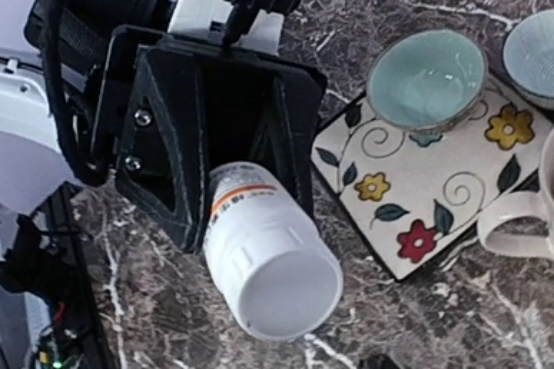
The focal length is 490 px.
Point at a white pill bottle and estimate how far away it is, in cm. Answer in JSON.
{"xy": [278, 278], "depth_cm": 11.4}
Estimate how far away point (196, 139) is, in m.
0.163
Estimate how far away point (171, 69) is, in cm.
18.2
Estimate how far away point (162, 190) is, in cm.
18.4
